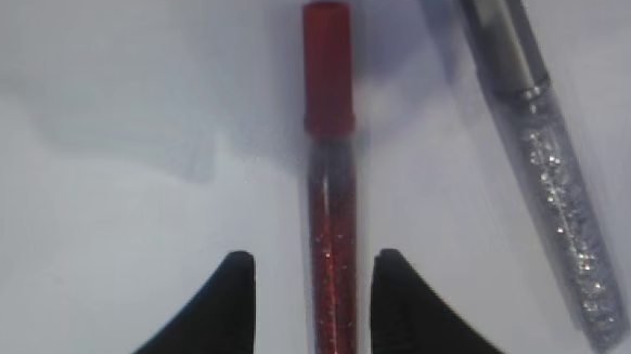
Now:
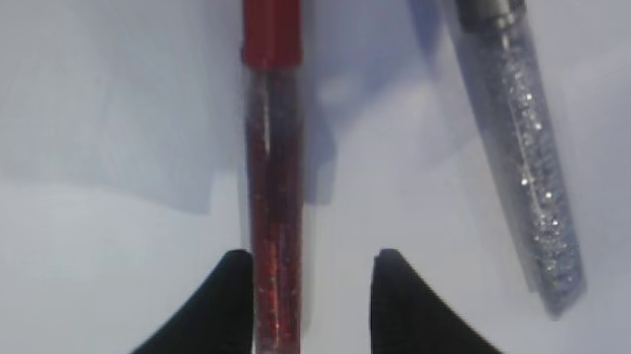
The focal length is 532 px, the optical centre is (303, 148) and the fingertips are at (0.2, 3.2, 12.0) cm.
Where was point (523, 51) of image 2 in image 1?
[549, 117]
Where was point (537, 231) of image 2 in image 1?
[576, 274]
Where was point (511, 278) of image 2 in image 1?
[556, 317]
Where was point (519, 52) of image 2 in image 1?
[546, 118]
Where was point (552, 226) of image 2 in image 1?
[589, 271]
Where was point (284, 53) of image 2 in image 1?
[338, 121]
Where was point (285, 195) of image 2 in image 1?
[341, 240]
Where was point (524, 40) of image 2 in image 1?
[550, 109]
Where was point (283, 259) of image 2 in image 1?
[341, 295]
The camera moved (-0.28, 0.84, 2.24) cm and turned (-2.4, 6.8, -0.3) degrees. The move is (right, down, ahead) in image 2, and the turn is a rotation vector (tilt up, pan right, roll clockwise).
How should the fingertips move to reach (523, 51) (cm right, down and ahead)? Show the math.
In image 1: (549, 117)
Lens distortion: small
With the camera's turn undone = (549, 117) rotated by (2.4, -6.8, 0.3) degrees = (477, 98)
Shift in y = 98 - 51 = 47 px
Pixels from centre = 98 - 148 = -50 px
Depth = (focal length * move down - pixels from centre * move ahead) / shift = (532 * 0.84 - (-50) * 2.24) / 47 = (446.88 - (-112)) / 47 = 558.88 / 47 = 11.9 cm
Right of the camera = (x - centre x) * depth / focal length = (523 - 303) * 11.9 / 532 = 4.9 cm
Down from the camera = (y - centre y) * depth / focal length = (51 - 148) * 11.9 / 532 = -2.2 cm
Offset = (right, down, depth) - fingertips = (4.9, -2.2, 11.9) - (0.2, 3.2, 12.0) = (4.7, -5.4, -0.1) cm
Between the fingers? no
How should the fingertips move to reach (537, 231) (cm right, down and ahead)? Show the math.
In image 1: (576, 274)
Lens distortion: small
With the camera's turn undone = (576, 274) rotated by (2.4, -6.8, 0.3) degrees = (498, 246)
Shift in x = 498 - 537 = -39 px
Pixels from centre = 498 - 303 = 195 px
Depth = (focal length * move right - pixels from centre * move ahead) / shift = (532 * (-0.28) - 195 * 2.24) / (-39) = (-148.96 - 436.8) / (-39) = -585.76 / (-39) = 15.0 cm
Right of the camera = (x - centre x) * depth / focal length = (537 - 303) * 15.0 / 532 = 6.6 cm
Down from the camera = (y - centre y) * depth / focal length = (231 - 148) * 15.0 / 532 = 2.3 cm
Offset = (right, down, depth) - fingertips = (6.6, 2.3, 15.0) - (0.2, 3.2, 12.0) = (6.4, -0.9, 3.0) cm
Between the fingers? no
